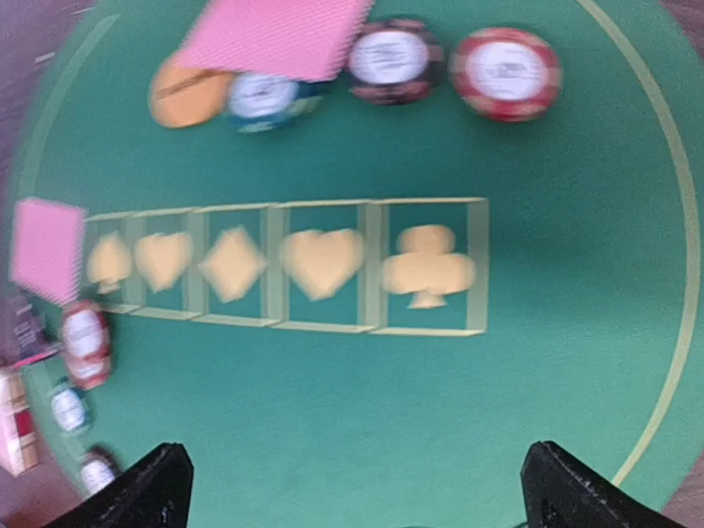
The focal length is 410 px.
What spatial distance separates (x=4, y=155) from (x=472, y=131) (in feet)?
1.236

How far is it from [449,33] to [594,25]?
0.226ft

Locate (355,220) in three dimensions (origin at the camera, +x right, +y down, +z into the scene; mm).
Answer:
(1, -19, 173)

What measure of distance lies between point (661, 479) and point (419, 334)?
142mm

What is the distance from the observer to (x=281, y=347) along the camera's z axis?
0.602 ft

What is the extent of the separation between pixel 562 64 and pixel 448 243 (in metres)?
0.095

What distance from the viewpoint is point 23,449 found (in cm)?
24.5

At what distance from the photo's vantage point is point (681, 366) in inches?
5.28

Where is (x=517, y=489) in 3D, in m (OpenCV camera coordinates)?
(0.075, 0.102, 0.155)

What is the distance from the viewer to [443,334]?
164 millimetres

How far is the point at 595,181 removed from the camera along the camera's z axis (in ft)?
0.476

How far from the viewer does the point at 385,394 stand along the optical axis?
0.171 meters

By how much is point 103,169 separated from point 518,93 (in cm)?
23.1

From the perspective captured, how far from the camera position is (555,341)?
0.495ft

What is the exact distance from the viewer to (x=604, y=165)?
143 mm

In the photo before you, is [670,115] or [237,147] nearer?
[670,115]

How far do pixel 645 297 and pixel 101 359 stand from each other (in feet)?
0.917

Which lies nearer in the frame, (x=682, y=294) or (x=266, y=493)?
(x=682, y=294)

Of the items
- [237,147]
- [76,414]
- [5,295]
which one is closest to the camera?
[237,147]

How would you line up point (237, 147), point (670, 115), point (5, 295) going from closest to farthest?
point (670, 115) → point (237, 147) → point (5, 295)

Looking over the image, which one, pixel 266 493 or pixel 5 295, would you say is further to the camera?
pixel 5 295

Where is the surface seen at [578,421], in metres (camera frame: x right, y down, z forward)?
(0.097, 0.068, 0.148)

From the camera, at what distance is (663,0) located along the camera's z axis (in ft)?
0.421
